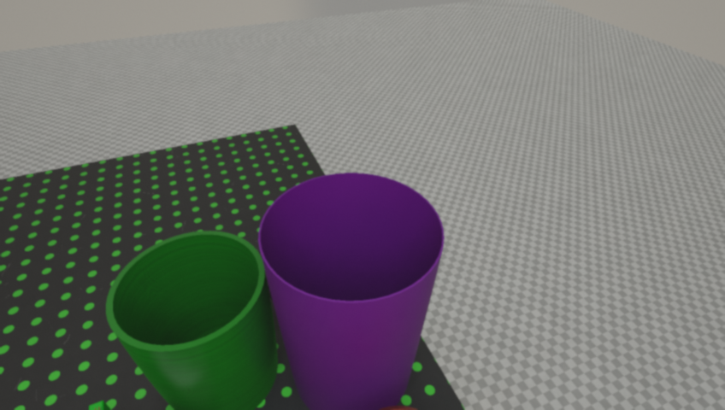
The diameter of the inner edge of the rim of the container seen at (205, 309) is 110 millimeters.
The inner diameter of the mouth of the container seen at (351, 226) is 131 millimeters.
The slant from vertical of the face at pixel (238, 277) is 2 degrees.
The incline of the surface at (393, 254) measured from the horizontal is 88 degrees.
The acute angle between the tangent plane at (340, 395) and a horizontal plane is 88 degrees.
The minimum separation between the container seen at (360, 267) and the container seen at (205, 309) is 6 millimeters.
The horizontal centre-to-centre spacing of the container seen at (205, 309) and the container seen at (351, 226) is 130 millimeters.
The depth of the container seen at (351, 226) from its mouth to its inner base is 197 millimeters.
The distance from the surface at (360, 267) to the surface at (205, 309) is 168 millimeters.
